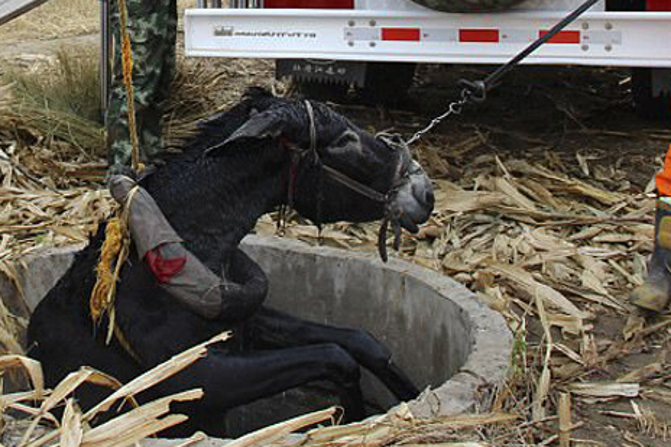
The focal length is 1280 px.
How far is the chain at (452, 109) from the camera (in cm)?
434.8
